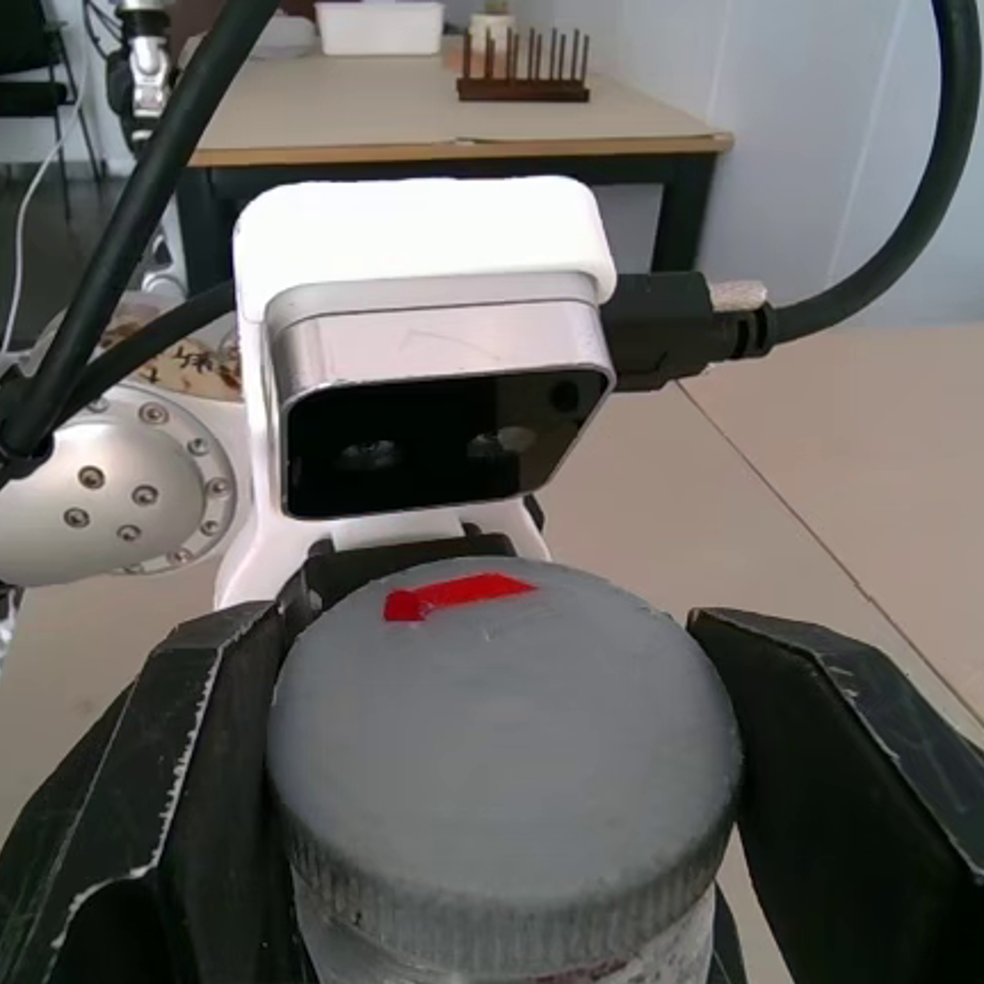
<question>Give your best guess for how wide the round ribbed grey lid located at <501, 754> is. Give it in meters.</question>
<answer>0.043</answer>
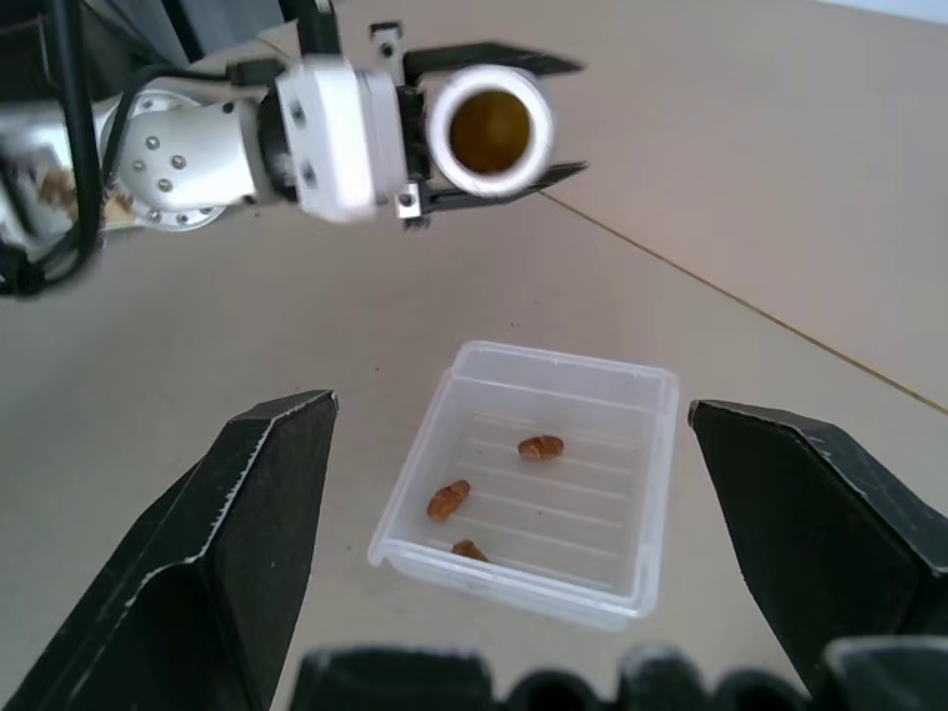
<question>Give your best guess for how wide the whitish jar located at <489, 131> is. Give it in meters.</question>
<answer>0.046</answer>
